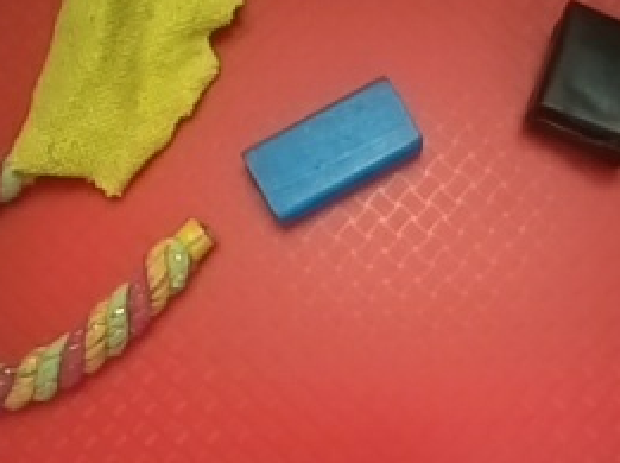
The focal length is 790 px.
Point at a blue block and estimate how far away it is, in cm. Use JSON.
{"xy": [364, 134], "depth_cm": 28.9}
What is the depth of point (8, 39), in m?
0.301
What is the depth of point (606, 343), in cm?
29.3
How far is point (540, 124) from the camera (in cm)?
29.4
